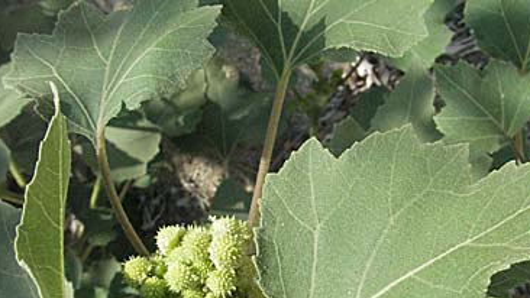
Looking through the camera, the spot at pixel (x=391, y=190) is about 15.7 in away.
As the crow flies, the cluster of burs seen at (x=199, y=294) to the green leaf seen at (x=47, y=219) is 2.3 in.
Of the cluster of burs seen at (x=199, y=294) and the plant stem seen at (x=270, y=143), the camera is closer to the cluster of burs.
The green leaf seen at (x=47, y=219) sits 15.3 in from the camera.
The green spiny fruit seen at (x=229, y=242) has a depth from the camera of 16.4 in.
